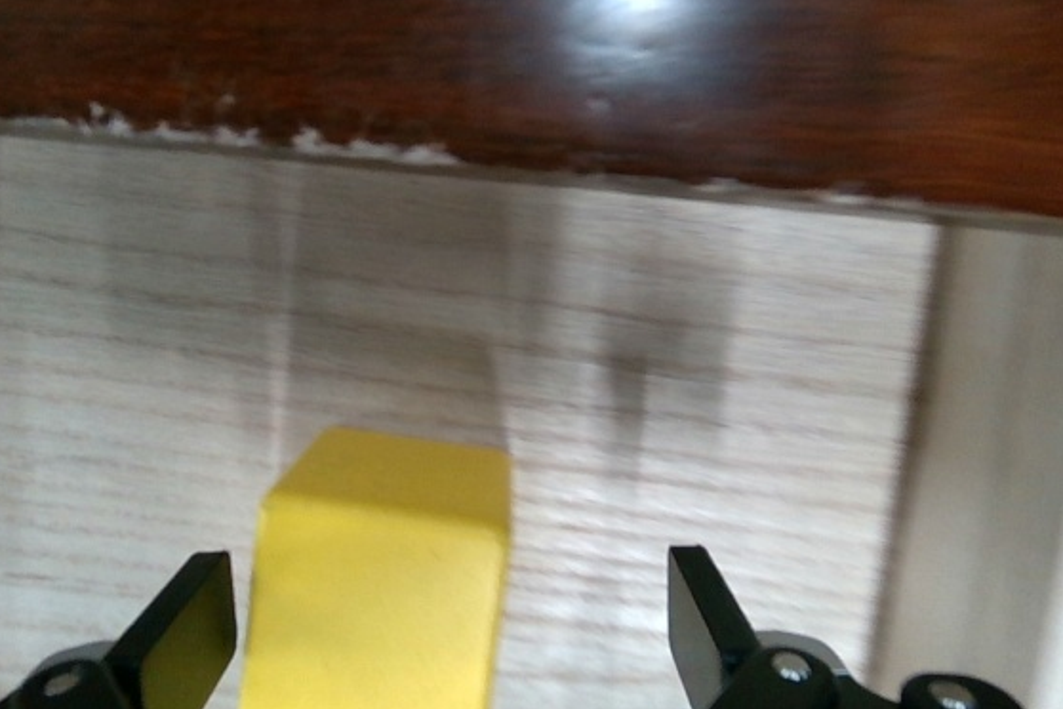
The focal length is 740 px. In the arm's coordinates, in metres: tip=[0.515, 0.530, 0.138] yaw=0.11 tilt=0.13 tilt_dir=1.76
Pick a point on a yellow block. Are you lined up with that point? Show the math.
Yellow block: at (387, 586)
Spot straight below the gripper: (451, 561)
Offset right in the picture: about -0.010 m
Offset up in the picture: about 0.005 m (as if seen from straight overhead; perspective puts the point's pixel below the landing spot)
Picture right, in the arm's axes = (cos(yaw), sin(yaw)) = (cos(0.11), sin(0.11)) = (0.994, 0.110)
Picture up, in the arm's axes = (-sin(yaw), cos(yaw)) = (-0.110, 0.994)
Move = offset right * picture right + offset up * picture up = -0.010 * (0.994, 0.110) + 0.005 * (-0.110, 0.994) = (-0.010, 0.004) m
Target = tip + move = (0.515, 0.530) + (-0.010, 0.004) = (0.505, 0.534) m
Length of the move = sqrt((-0.010)^2 + 0.004^2) = 0.011 m
Lined up (within 0.02 m)? 0.011 < 0.02, so yes
